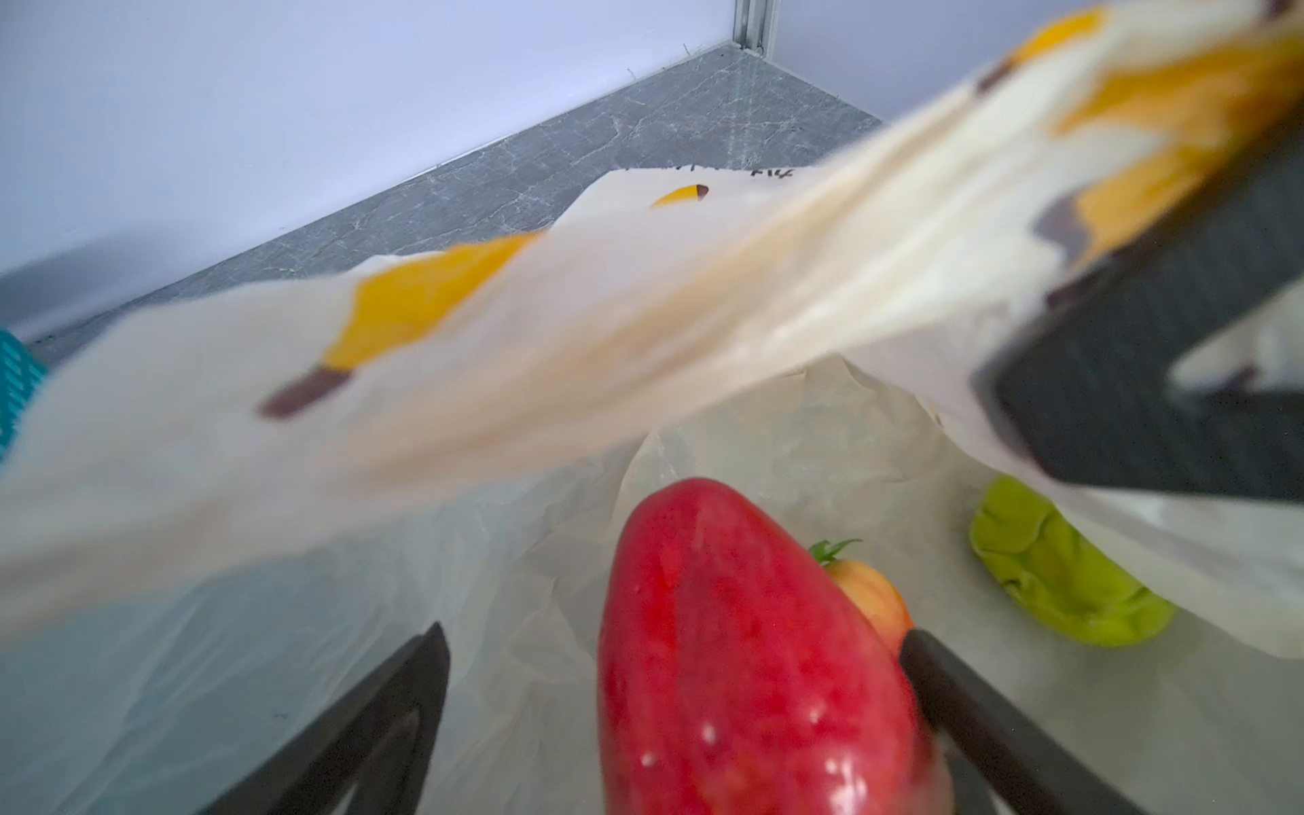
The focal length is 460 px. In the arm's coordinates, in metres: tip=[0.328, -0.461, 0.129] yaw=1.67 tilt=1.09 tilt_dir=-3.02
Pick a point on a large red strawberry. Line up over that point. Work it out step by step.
Large red strawberry: at (741, 671)
Where the gripper would land: (656, 666)
Error right in the image ~ 0.014 m
Error up in the image ~ -0.004 m
Image right, in the arm's axes = (cos(yaw), sin(yaw)) = (cos(1.67), sin(1.67)) = (-0.099, 0.995)
Image up, in the arm's axes = (-sin(yaw), cos(yaw)) = (-0.995, -0.099)
Move = error right * image right + error up * image up = 0.014 * (-0.099, 0.995) + (-0.004) * (-0.995, -0.099) = (0.003, 0.014) m
New position = tip + move = (0.328, -0.461) + (0.003, 0.014) = (0.331, -0.447) m
Distance to move = sqrt(0.003**2 + 0.014**2) = 0.014 m
Lined up before moving (within 0.02 m)? 0.014 < 0.02, so yes
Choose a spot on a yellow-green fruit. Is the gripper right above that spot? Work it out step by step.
Yellow-green fruit: at (1058, 578)
Where the gripper would land: (656, 666)
Error right in the image ~ 0.146 m
Error up in the image ~ 0.035 m
Image right, in the arm's axes = (cos(yaw), sin(yaw)) = (cos(1.67), sin(1.67)) = (-0.099, 0.995)
Image up, in the arm's axes = (-sin(yaw), cos(yaw)) = (-0.995, -0.099)
Move = error right * image right + error up * image up = 0.146 * (-0.099, 0.995) + 0.035 * (-0.995, -0.099) = (-0.049, 0.142) m
New position = tip + move = (0.328, -0.461) + (-0.049, 0.142) = (0.279, -0.319) m
Distance to move = sqrt((-0.049)**2 + 0.142**2) = 0.150 m
Lined up (within 0.02 m)? 0.150 >= 0.02, so no
